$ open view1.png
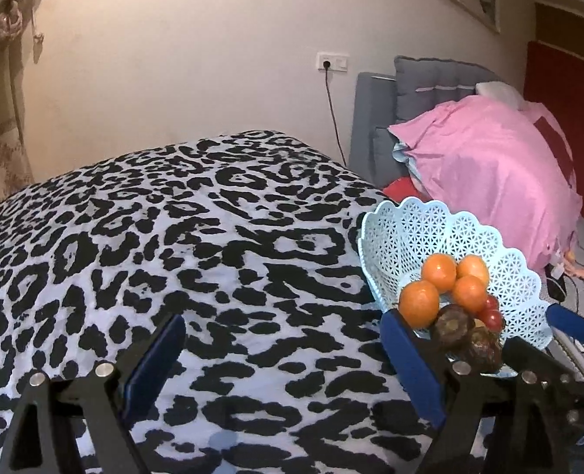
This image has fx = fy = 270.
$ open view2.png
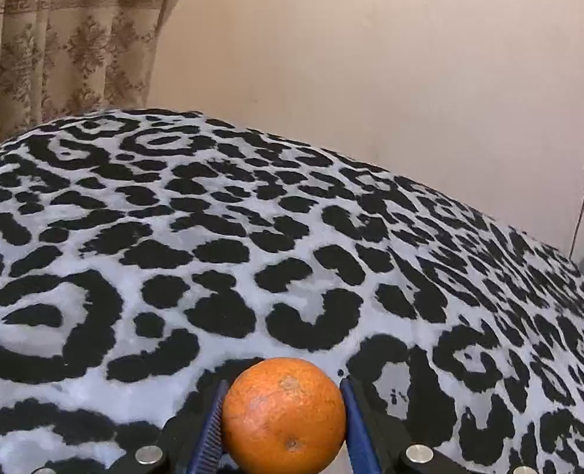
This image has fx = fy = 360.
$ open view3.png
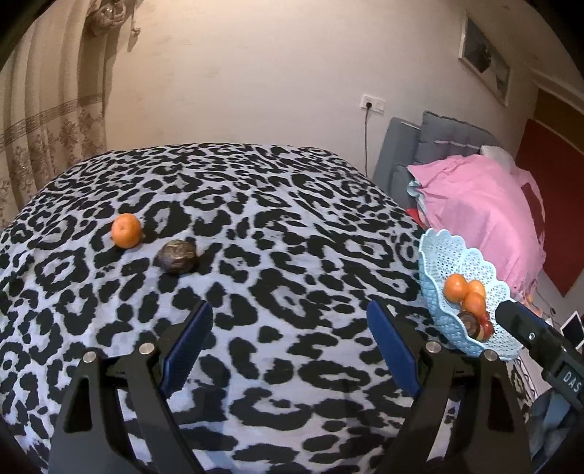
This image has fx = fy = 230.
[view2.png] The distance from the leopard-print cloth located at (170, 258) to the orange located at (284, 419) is 13.3 cm.
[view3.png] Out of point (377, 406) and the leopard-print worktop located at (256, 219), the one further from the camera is the leopard-print worktop located at (256, 219).
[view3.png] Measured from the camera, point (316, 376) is 16.0 cm away.
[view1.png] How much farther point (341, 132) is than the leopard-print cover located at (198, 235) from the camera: 110.7 cm.
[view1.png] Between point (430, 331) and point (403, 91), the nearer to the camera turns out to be point (430, 331).
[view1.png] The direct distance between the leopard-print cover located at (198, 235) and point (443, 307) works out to 25.7 cm.
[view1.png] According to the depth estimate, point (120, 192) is 34.7 cm from the camera.
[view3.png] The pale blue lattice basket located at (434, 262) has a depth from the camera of 28.1 cm.
